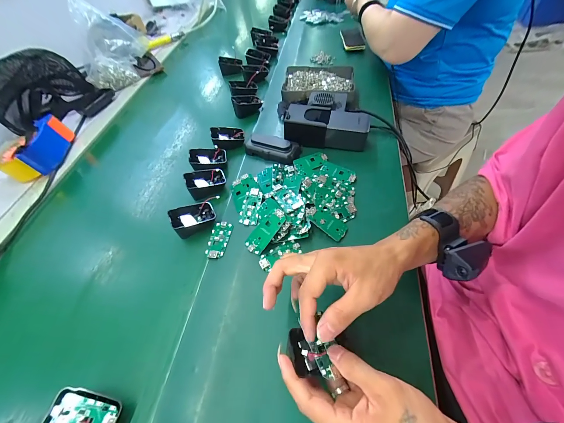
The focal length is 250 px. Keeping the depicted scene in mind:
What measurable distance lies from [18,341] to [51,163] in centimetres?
46.3

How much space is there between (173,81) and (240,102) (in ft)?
2.288

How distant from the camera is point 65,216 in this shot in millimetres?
675

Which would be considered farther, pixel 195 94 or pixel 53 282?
pixel 195 94

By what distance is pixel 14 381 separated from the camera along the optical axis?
58.4 centimetres

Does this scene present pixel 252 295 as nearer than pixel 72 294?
Yes

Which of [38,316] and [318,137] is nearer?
[318,137]

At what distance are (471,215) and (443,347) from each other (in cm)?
19.9

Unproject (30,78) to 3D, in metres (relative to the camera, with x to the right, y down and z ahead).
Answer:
(-0.702, -0.372, 0.705)

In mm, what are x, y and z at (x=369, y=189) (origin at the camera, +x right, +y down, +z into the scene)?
(149, -38, 438)

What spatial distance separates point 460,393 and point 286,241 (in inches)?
11.94

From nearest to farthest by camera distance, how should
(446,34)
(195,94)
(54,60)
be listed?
1. (446,34)
2. (54,60)
3. (195,94)

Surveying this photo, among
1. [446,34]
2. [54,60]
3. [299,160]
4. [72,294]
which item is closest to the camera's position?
[299,160]

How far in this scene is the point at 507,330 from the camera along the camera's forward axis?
0.324 m

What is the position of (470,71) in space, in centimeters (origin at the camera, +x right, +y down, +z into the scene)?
(46.1, -34.1, 62.6)

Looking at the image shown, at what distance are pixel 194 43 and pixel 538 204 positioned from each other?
3.804ft

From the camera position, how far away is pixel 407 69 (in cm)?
64.1

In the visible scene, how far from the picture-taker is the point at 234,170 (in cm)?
51.8

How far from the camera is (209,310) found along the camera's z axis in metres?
0.341

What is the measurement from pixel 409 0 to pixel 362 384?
2.222 ft

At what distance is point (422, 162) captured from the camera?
77.6 cm

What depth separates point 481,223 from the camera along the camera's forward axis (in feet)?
1.061

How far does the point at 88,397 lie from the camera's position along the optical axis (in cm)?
27.9
